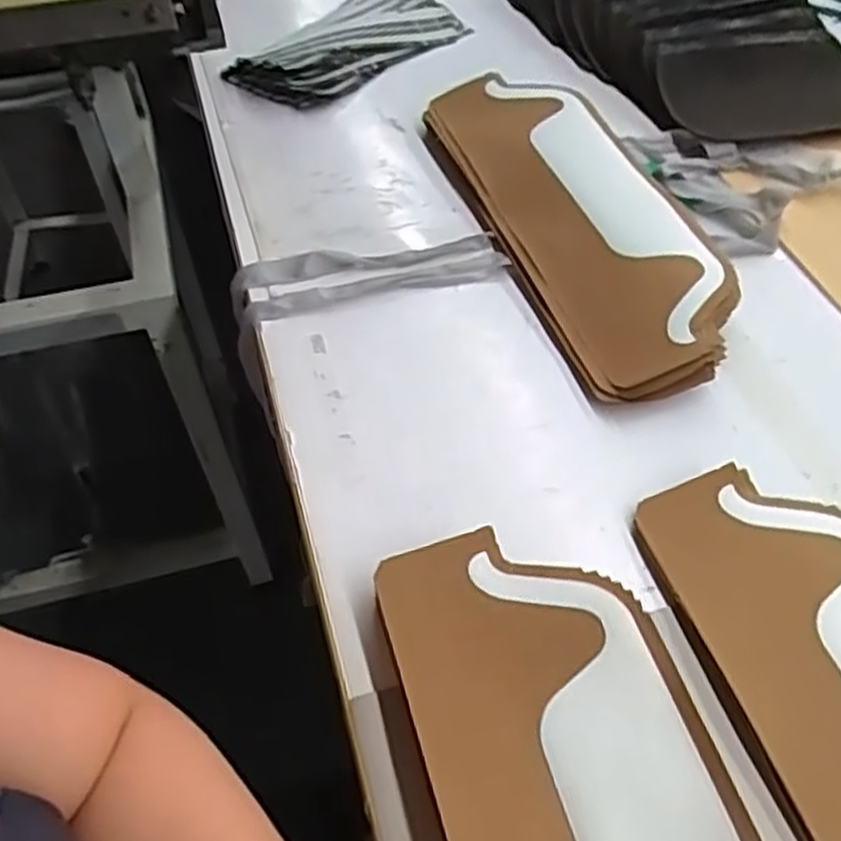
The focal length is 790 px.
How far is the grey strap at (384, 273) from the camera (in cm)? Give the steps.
Opposite edges: (232, 300), (496, 245)
True size ≈ 22.2 cm
Apparent size = sqrt((496 - 232)^2 + (300 - 245)^2) = 270 px
Depth = focal length * true size / apparent size = 790 * 22.2 / 270 = 65.0 cm
